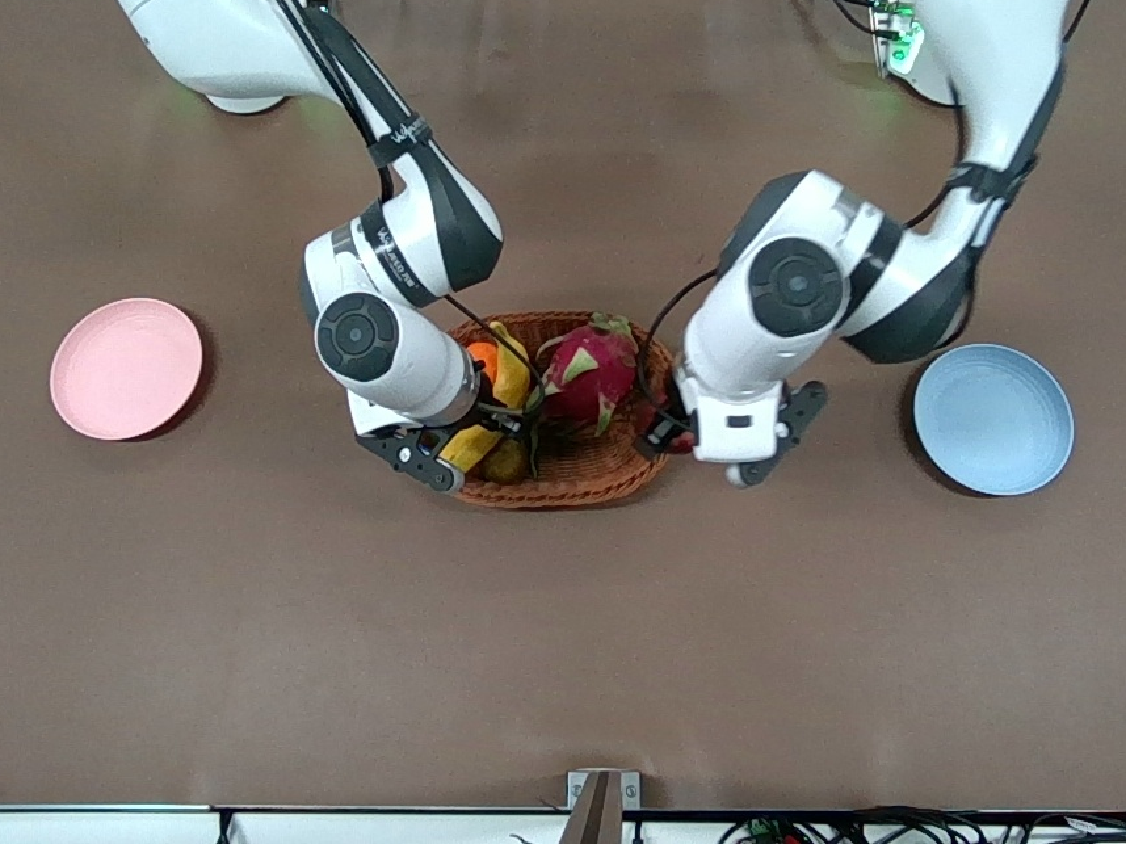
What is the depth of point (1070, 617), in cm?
102.3
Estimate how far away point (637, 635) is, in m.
1.025
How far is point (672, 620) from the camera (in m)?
1.029
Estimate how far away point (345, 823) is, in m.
0.966
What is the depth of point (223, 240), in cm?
122.6
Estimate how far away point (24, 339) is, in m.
1.176
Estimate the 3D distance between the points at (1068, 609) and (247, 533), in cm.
100.0
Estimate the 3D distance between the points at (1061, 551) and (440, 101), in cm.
104.6
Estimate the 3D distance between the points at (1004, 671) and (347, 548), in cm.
79.4
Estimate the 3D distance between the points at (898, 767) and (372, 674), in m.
0.608
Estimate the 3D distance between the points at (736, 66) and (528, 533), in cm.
76.4
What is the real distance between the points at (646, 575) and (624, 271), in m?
0.413
